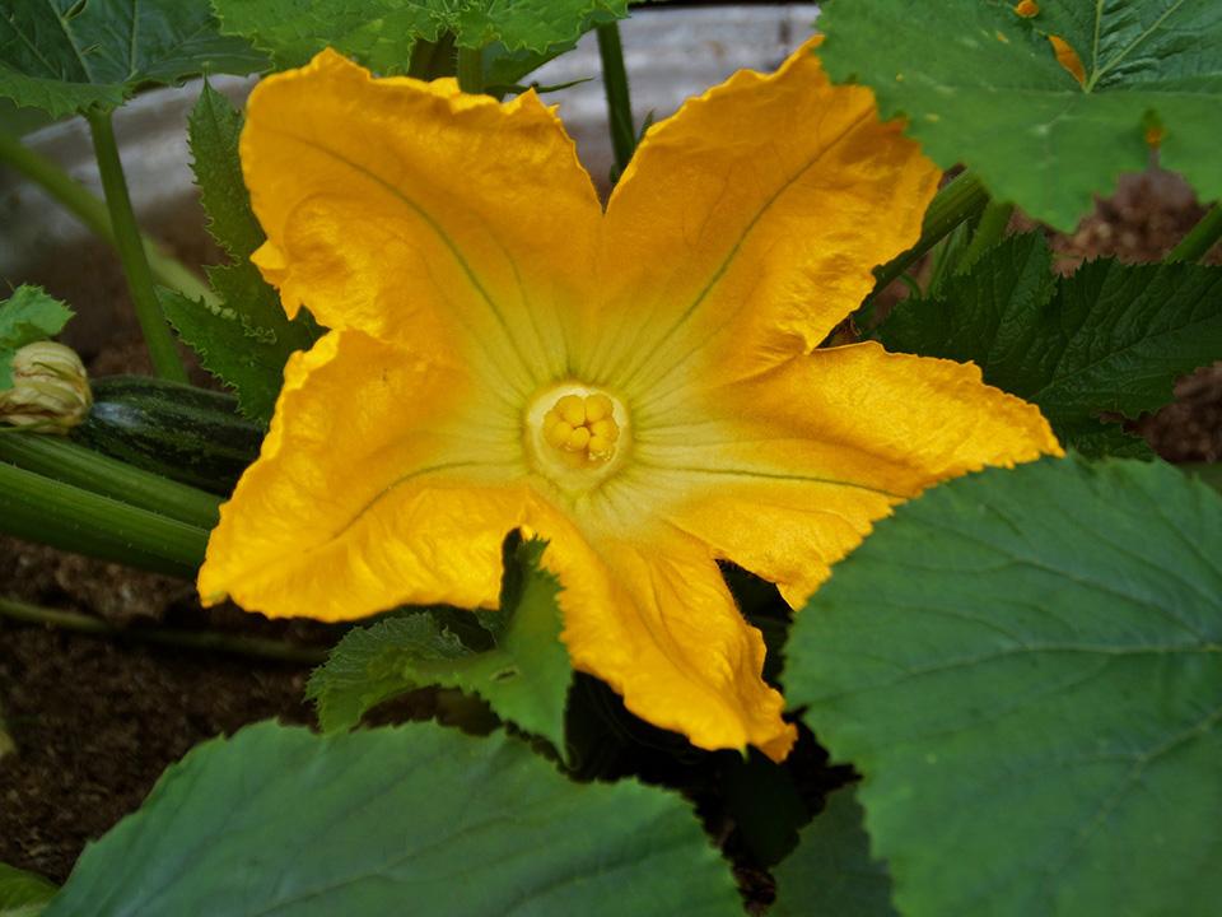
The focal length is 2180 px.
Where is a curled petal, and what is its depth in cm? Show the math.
Location: (833, 454)
Edge pixels: (665, 511), (1035, 408)
Span in the image = √((1035 - 665)² + (511 - 408)²) = 384 px
Real span ≈ 7.0 cm
Depth = focal length · real span / span in the image = 2180 · 7.0 / 384 = 39.7 cm
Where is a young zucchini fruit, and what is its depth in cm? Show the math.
Location: (171, 429)
Edge pixels: (94, 409), (257, 455)
Span in the image = √((257 - 94)² + (455 - 409)²) = 169 px
Real span ≈ 3.7 cm
Depth = focal length · real span / span in the image = 2180 · 3.7 / 169 = 47.7 cm
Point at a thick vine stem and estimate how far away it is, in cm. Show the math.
Location: (133, 250)
Edge pixels: (94, 110), (171, 377)
Span in the image = √((171 - 94)² + (377 - 110)²) = 278 px
Real span ≈ 6.5 cm
Depth = focal length · real span / span in the image = 2180 · 6.5 / 278 = 51.0 cm
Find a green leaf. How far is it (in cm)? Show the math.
Location: (239, 285)
Edge pixels: (204, 87), (260, 420)
Span in the image = √((260 - 204)² + (420 - 87)²) = 338 px
Real span ≈ 6.5 cm
Depth = focal length · real span / span in the image = 2180 · 6.5 / 338 = 41.9 cm
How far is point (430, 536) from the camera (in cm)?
38.2
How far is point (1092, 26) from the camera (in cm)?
40.0
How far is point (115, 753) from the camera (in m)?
0.513
